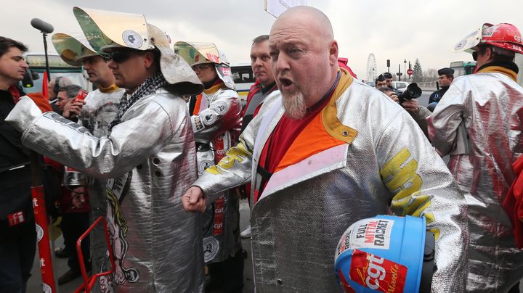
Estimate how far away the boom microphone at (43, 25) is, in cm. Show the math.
Opposite edges: (30, 20), (53, 31)
Physical size across the line of sight ≈ 20.9 cm
Apparent size = √((53 - 30)² + (31 - 20)²) = 25 px
Focal length ≈ 340 px
Distance from the camera = focal length × physical size / apparent size = 340 × 20.9 / 25 = 284.2 cm
